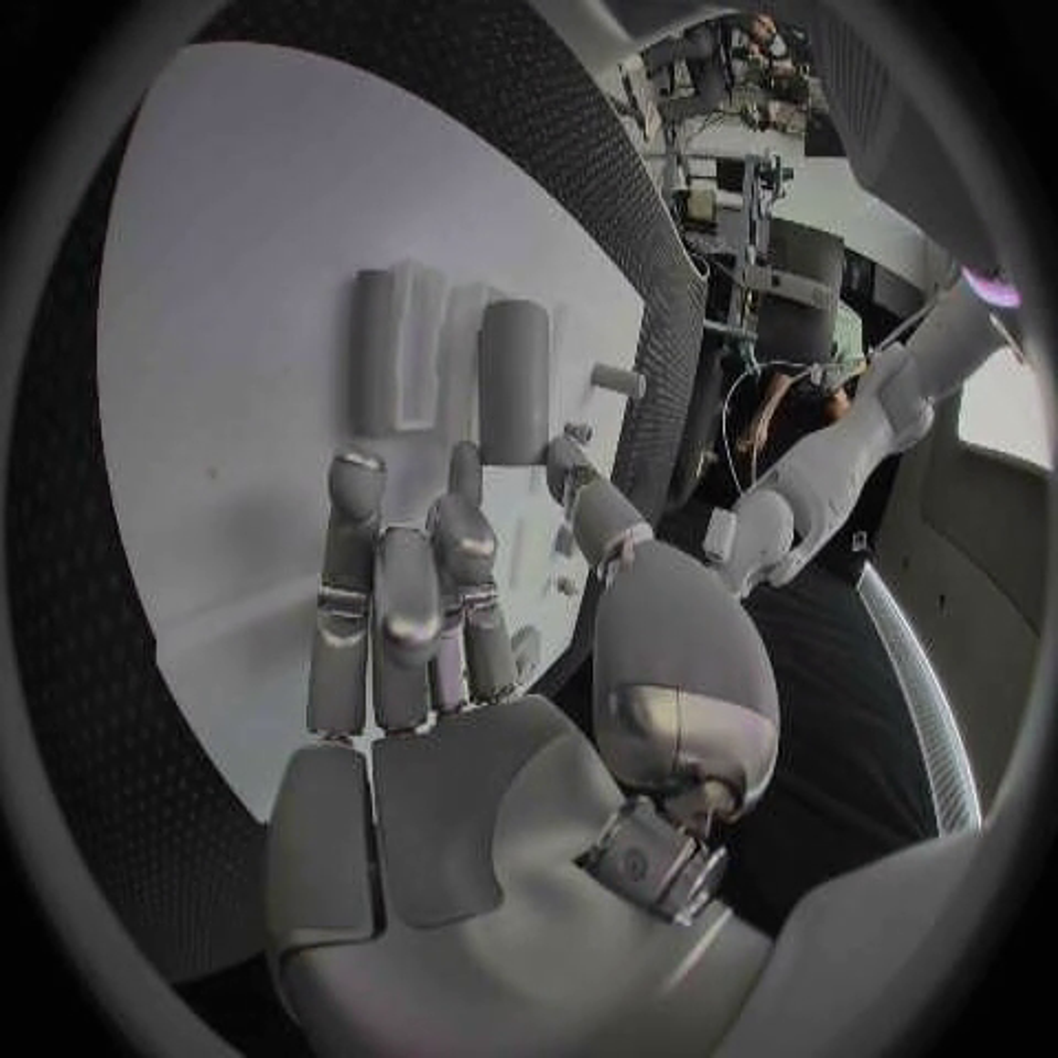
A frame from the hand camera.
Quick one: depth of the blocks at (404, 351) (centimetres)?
Roughly 10.5 centimetres
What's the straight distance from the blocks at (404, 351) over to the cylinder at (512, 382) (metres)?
Roughly 0.047 metres
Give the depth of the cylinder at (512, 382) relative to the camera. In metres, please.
Roughly 0.123 metres
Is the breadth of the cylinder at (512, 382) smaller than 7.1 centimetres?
Yes
